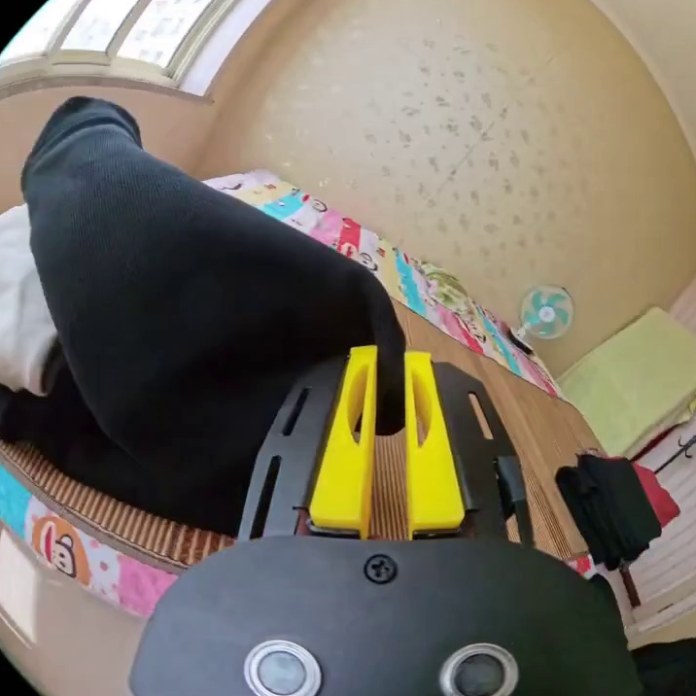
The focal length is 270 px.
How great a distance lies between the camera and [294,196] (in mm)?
1308

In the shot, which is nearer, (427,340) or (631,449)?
(427,340)

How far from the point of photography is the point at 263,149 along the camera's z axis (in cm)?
131.7

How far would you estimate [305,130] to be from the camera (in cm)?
125.2

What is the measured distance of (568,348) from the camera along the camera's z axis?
183.5cm

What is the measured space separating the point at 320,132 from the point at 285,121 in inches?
8.49

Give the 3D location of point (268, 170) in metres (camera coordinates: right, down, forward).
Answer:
(-0.498, -1.024, 1.392)

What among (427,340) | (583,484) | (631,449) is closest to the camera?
(583,484)

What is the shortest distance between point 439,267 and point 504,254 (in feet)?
1.497

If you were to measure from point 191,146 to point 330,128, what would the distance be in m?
0.772

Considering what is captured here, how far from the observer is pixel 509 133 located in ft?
3.642

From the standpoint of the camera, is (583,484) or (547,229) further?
(547,229)

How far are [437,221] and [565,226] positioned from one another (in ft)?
3.008

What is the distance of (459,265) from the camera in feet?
5.308

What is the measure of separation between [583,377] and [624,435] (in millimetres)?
629

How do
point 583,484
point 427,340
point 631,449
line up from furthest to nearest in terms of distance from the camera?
point 631,449
point 427,340
point 583,484

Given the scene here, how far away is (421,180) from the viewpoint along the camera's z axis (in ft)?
4.468

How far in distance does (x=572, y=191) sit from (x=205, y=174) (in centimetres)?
232.9

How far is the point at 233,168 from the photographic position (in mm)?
1382

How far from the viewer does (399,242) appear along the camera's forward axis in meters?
1.586

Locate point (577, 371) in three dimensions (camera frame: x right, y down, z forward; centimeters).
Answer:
(200.1, 20.2, 183.0)

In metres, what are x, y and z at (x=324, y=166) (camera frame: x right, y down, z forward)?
(-0.170, -1.024, 1.370)
